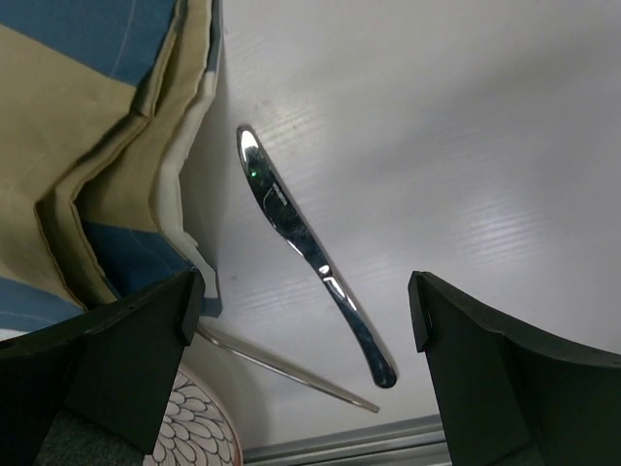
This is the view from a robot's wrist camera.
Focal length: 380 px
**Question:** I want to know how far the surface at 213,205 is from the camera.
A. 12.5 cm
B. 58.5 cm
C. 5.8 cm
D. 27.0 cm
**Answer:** D

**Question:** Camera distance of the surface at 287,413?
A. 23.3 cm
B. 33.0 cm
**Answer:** B

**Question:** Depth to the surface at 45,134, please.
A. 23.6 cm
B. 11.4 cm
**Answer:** A

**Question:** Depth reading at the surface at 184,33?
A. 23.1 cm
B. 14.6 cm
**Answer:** A

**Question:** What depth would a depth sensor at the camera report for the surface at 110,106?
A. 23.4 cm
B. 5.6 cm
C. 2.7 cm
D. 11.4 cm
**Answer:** A

